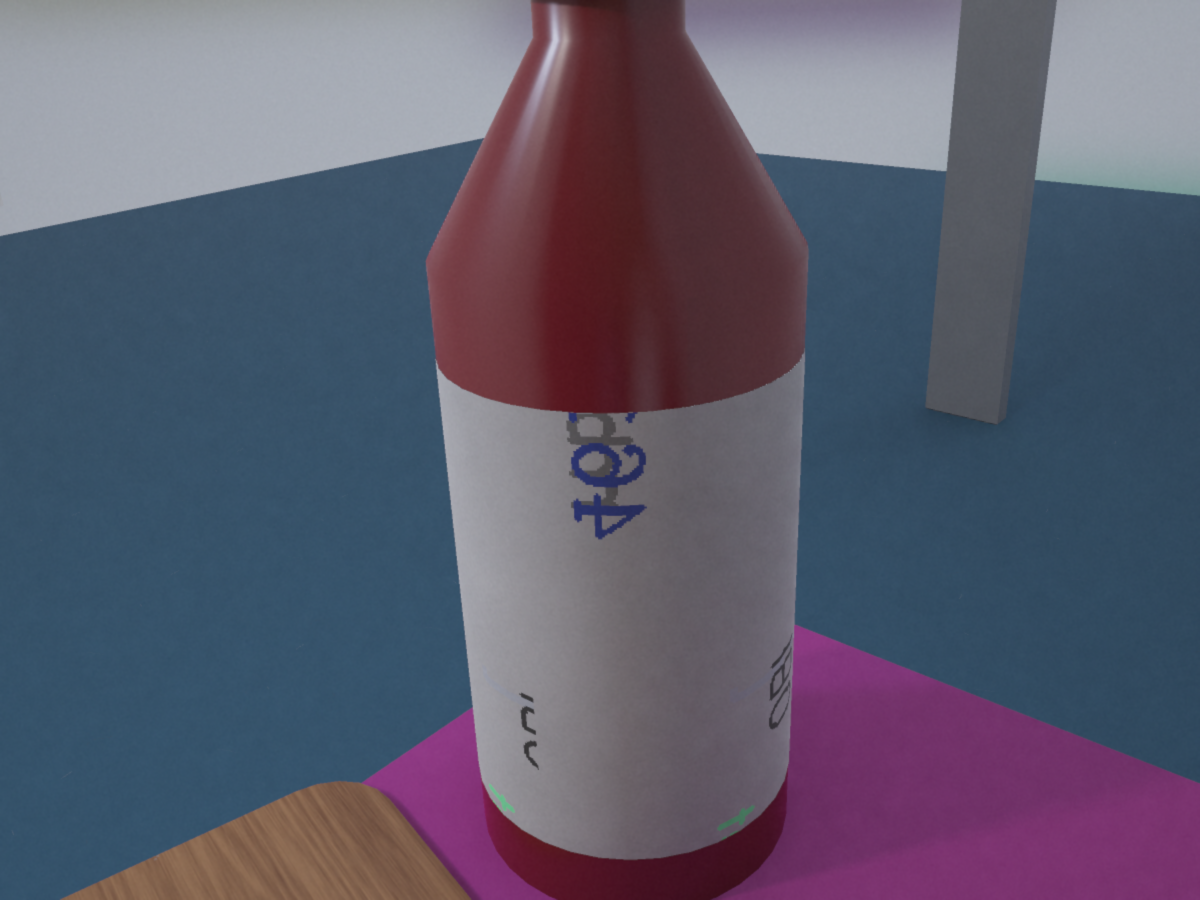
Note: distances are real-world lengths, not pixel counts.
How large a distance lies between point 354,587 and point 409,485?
352 mm

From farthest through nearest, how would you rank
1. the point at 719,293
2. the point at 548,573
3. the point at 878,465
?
the point at 878,465 → the point at 548,573 → the point at 719,293

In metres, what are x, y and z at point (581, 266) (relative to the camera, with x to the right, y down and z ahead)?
(-0.003, -0.029, 0.173)

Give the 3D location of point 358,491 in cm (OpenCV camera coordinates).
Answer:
(-43.8, 7.5, 200.4)

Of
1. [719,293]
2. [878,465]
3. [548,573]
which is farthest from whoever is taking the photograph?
[878,465]

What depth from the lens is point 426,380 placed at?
251.1cm

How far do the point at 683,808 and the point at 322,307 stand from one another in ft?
9.830

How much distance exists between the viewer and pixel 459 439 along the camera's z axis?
19.9cm

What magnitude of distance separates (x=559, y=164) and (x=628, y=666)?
3.49 inches

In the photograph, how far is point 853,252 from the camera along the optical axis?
3377 mm

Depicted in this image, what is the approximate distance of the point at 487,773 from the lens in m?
0.234

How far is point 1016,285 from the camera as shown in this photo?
204.9 centimetres

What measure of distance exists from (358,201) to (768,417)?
4.408m

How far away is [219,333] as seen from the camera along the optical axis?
2.890m

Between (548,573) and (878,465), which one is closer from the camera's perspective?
(548,573)

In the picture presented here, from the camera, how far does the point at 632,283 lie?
17.2 centimetres

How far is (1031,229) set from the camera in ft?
11.637

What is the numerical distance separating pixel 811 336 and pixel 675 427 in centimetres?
256.6

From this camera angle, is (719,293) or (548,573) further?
(548,573)

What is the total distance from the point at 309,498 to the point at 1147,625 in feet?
4.489

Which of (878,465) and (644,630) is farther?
(878,465)

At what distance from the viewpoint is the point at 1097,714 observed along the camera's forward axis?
1358 millimetres

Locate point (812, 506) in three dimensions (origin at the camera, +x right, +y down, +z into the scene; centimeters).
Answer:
(36.2, 9.6, 188.2)
